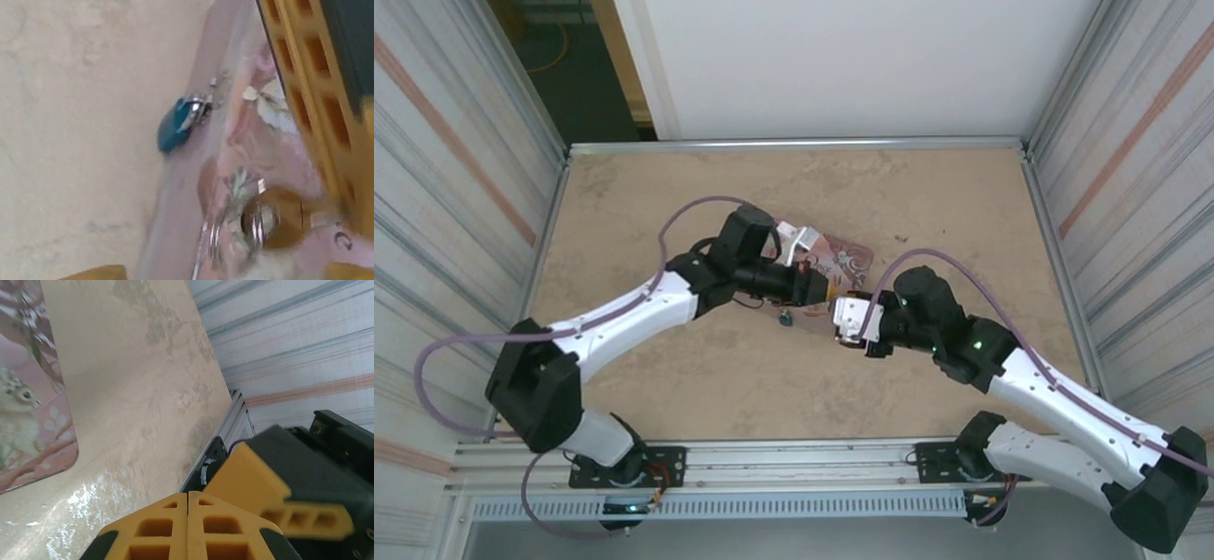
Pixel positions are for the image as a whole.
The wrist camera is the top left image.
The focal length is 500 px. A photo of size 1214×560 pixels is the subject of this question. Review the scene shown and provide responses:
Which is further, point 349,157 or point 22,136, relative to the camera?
point 22,136

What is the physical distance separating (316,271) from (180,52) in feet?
0.57

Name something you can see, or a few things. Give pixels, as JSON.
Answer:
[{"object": "small brassy key", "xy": [279, 219]}, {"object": "silvery shackle", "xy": [255, 223]}]

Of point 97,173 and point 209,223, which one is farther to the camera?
point 97,173

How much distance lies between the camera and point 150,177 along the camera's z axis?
301 millimetres

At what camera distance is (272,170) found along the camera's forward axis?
0.771ft

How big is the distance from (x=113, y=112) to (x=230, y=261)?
13.1 centimetres

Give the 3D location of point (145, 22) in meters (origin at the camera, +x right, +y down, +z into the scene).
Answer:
(-0.028, -0.079, 0.334)

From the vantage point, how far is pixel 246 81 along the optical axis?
245mm

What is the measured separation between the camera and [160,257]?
25.0 cm

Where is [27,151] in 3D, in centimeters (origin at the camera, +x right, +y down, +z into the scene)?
(-8.6, 0.6, 27.7)

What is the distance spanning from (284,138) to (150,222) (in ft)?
0.32

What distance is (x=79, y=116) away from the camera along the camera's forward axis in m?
0.30

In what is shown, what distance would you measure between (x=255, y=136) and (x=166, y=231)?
0.216ft

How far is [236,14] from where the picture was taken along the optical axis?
27.7cm

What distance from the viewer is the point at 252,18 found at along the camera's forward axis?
259 millimetres

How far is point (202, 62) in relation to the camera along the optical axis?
316 millimetres

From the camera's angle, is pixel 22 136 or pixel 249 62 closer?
pixel 249 62
